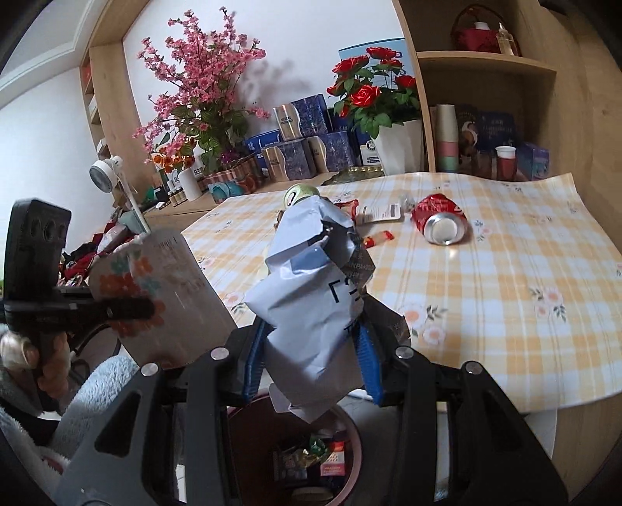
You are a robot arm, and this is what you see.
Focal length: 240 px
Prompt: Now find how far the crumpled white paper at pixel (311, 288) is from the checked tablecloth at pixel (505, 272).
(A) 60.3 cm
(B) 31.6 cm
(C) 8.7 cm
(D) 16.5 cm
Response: B

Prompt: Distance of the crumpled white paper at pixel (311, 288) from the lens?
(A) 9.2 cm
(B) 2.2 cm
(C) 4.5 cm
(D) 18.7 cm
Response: A

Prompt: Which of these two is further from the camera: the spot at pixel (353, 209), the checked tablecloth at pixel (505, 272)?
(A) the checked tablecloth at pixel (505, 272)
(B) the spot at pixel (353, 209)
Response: B

